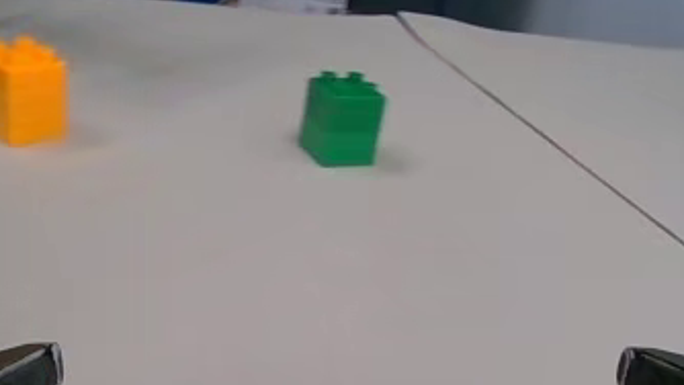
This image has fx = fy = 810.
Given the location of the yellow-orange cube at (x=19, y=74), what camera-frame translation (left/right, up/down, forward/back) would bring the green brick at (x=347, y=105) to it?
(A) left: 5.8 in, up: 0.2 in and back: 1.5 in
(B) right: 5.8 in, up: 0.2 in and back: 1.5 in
(A) left: 5.8 in, up: 0.2 in and back: 1.5 in
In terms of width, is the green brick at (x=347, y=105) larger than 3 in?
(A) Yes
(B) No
(B) No
